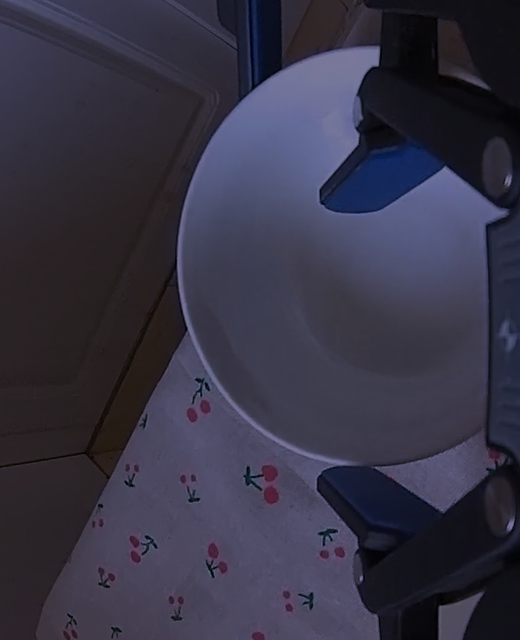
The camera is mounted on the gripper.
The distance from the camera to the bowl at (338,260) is 17.1 cm.
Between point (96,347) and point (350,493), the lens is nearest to point (350,493).
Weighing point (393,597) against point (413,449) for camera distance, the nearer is point (393,597).
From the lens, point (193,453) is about 22.7 cm away.
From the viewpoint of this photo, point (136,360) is 85.5 cm away.
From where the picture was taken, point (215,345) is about 15.9 cm away.
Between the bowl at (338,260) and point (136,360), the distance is 71.9 cm.
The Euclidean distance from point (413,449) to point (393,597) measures 5.2 cm.
